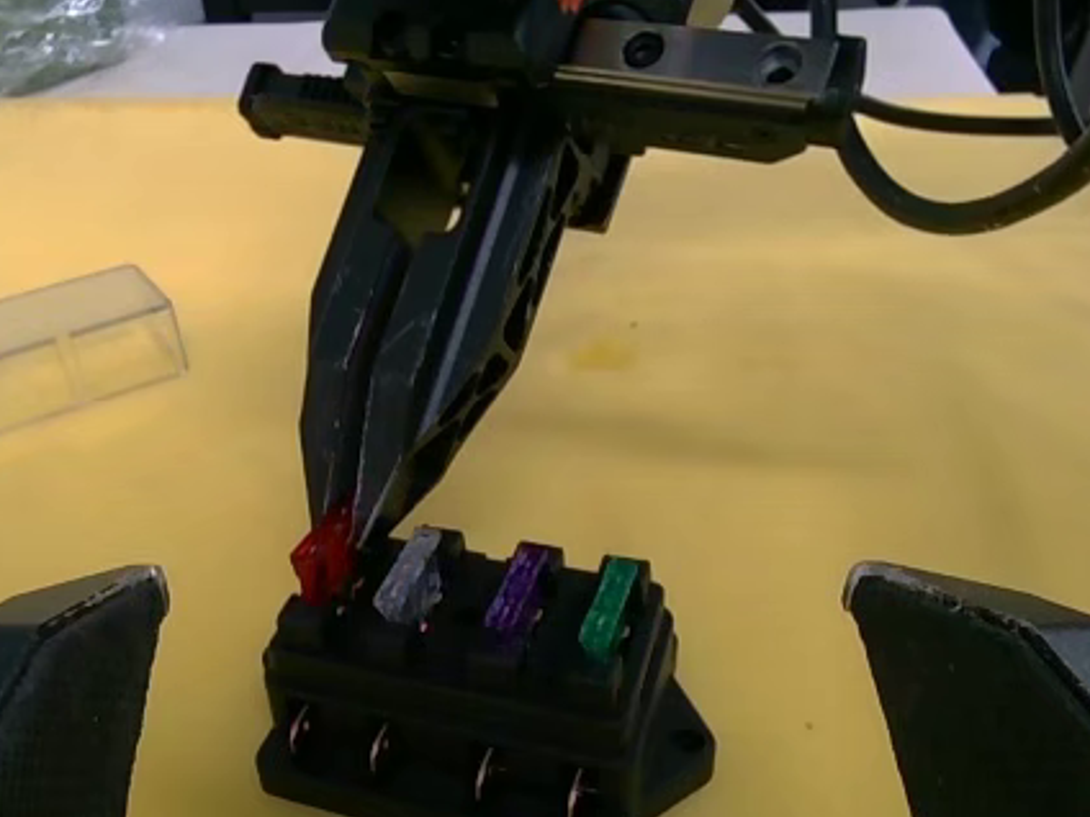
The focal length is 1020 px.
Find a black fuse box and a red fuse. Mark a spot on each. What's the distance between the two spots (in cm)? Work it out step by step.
Black fuse box: at (530, 754), depth ≈ 15.6 cm
Red fuse: at (325, 561), depth ≈ 16.8 cm
Offset across the image ≈ 4.4 cm
Depth offset = 16.8 - 15.6 = 1.2 cm
Straight-line distance = √(offset across the image² + depth offset²) = √(4.4² + 1.2²) = 4.6 cm
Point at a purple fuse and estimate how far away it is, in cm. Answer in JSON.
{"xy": [512, 612], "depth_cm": 15.8}
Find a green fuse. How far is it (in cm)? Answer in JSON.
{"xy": [605, 620], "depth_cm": 15.2}
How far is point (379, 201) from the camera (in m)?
0.174
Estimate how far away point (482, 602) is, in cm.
16.6
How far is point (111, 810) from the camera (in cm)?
8.7
